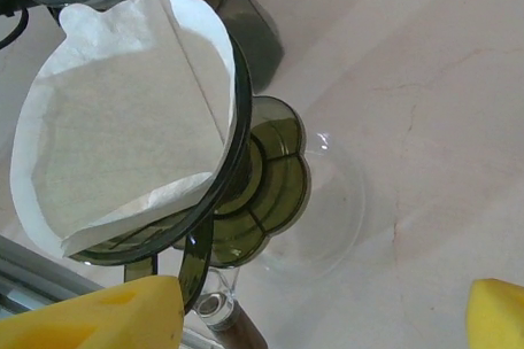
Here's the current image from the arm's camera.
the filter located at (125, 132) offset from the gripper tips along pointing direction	11.3 cm
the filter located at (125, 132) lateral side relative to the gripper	left
